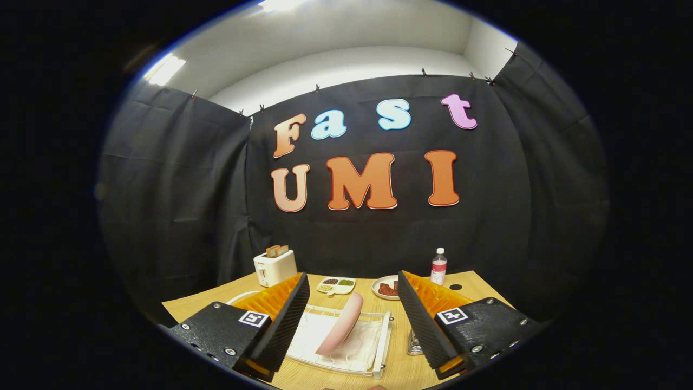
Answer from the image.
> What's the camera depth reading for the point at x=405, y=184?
797 millimetres
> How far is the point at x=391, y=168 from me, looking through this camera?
817 millimetres
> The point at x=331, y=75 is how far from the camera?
961 millimetres
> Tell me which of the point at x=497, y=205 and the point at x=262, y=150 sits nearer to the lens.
the point at x=497, y=205
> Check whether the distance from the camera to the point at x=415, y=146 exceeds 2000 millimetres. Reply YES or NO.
NO
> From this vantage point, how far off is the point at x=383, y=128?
836 millimetres
